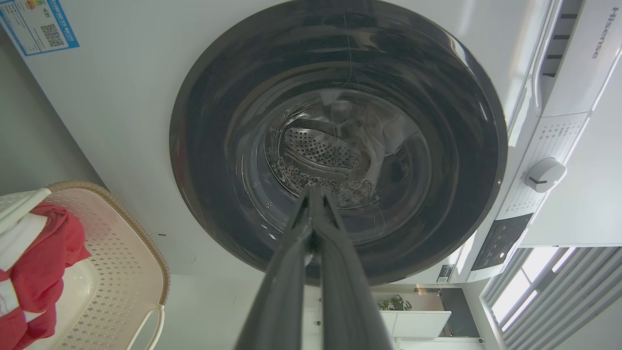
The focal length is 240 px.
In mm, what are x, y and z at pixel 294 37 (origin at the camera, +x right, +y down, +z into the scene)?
(-20, -171, 266)

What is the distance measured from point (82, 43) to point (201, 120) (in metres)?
0.195

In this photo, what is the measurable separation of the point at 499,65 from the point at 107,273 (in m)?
0.711

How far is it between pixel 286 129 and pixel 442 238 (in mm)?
315

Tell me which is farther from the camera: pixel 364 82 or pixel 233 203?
pixel 233 203

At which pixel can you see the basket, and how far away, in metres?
(113,253), 0.398 metres

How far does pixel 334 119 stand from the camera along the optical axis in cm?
35.4

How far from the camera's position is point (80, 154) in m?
0.416

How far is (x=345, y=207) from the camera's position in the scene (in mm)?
449

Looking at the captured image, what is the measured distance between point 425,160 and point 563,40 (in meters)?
0.227

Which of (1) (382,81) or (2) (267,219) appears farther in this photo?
(2) (267,219)

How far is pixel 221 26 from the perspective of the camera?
27.7 cm

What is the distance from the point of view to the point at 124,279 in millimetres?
430

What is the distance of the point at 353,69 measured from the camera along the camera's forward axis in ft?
0.930

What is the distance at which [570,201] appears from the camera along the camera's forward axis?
456 millimetres

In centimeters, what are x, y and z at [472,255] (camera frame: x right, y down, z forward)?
(34.5, 15.0, 49.5)

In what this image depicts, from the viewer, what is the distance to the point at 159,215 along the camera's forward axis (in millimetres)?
459
